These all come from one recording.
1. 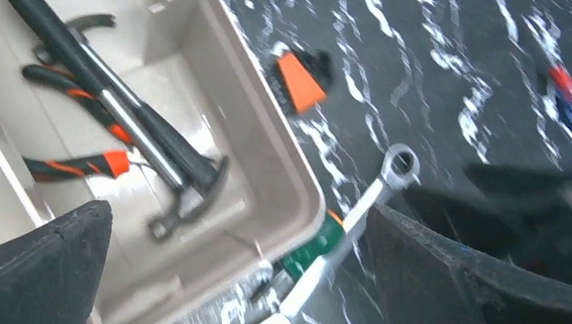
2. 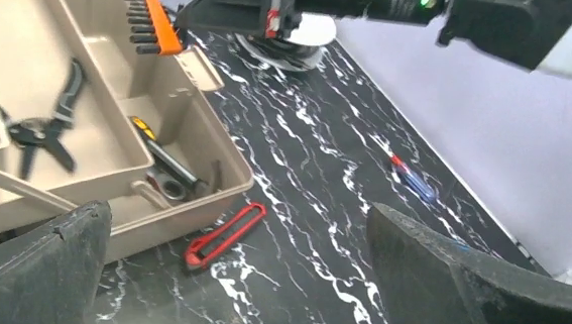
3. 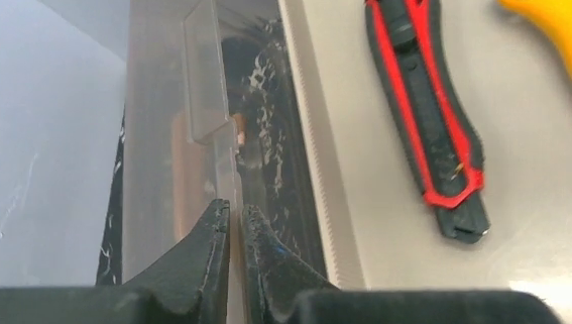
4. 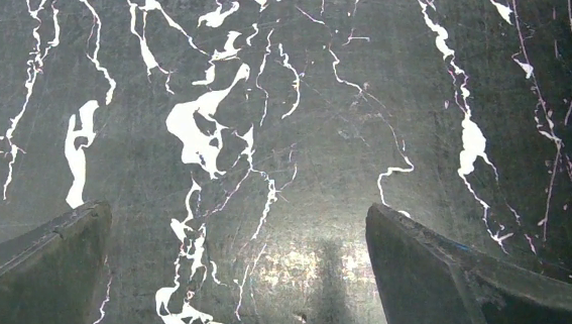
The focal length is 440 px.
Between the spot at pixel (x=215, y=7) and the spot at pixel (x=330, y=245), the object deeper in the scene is the spot at pixel (x=215, y=7).
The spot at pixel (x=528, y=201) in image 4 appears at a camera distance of 7.9 inches.
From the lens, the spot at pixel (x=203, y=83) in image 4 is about 8.0 inches away.
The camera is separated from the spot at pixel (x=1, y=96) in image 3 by 21.0 inches.
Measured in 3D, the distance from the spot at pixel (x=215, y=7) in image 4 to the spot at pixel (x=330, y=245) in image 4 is 5.1 inches.
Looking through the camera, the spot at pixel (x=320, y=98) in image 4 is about 8.2 inches away.
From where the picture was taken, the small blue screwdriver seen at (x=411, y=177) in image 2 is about 31.3 inches away.
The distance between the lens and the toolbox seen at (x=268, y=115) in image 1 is 11.1 inches.
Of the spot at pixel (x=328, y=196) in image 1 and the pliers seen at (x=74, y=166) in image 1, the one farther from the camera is the spot at pixel (x=328, y=196) in image 1.
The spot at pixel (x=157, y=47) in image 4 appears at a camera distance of 8.2 inches.
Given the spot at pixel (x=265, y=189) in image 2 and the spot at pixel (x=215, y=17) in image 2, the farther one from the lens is the spot at pixel (x=265, y=189) in image 2.
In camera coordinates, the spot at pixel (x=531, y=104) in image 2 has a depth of 31.1 inches.
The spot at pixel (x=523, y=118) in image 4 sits 8.4 inches from the camera.
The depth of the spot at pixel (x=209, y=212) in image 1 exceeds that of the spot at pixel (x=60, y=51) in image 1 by 2.3 inches.
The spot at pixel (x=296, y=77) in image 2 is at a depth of 34.2 inches.
